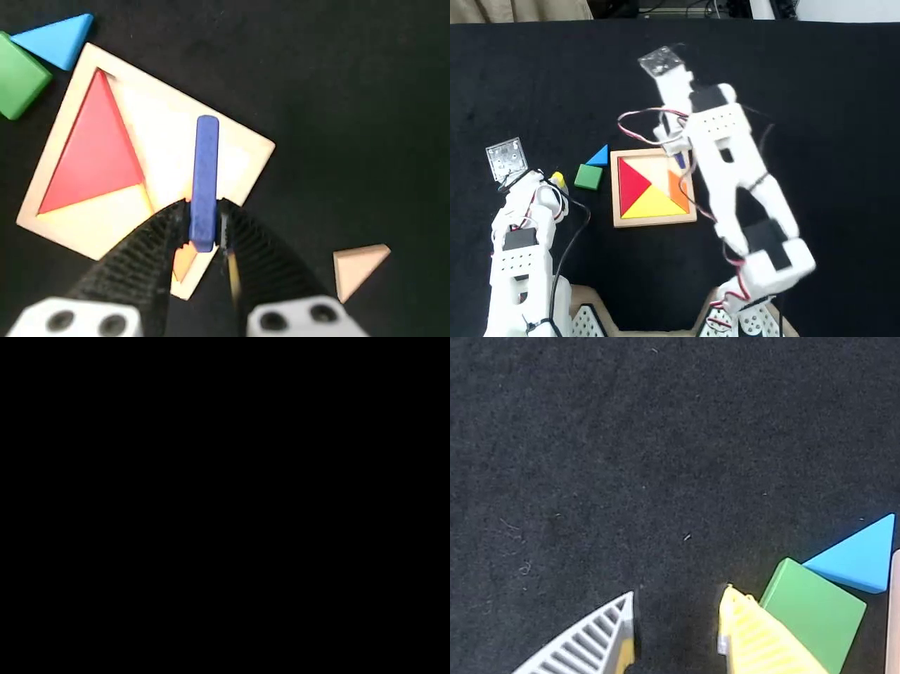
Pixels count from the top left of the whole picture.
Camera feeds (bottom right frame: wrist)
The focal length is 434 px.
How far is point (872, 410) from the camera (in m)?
0.20
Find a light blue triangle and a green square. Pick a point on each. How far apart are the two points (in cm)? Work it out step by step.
Light blue triangle: pixel (855, 559), depth ≈ 17.2 cm
Green square: pixel (816, 613), depth ≈ 15.9 cm
Offset across the image ≈ 2.7 cm
Depth offset = 17.2 - 15.9 = 1.3 cm
Distance = sqrt(offset across the image^2 + depth offset^2) = sqrt(2.7^2 + 1.3^2) = 3.0 cm
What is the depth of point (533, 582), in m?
0.16
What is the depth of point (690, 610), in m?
0.16
